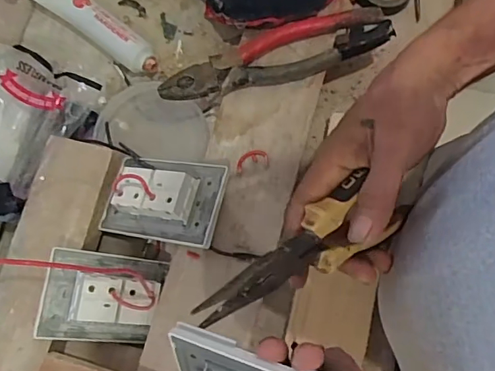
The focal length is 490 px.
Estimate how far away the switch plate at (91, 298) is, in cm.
43.9
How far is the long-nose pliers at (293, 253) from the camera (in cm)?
32.7
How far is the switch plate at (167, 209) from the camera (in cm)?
45.1
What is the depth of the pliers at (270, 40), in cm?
48.2
